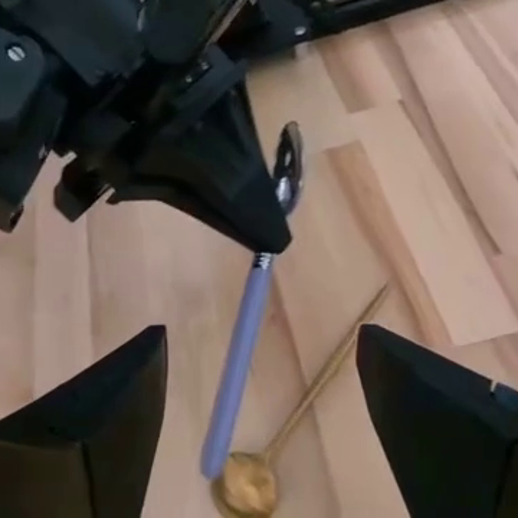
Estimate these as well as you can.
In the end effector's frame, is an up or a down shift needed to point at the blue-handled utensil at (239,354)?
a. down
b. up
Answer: a.
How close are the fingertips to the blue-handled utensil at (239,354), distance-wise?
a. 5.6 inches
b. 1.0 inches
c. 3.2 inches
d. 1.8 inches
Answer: c.
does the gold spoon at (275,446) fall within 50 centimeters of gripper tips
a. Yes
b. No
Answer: a.
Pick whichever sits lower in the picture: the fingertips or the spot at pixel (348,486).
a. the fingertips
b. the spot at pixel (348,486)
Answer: b.
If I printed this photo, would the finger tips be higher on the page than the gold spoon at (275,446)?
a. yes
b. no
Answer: a.
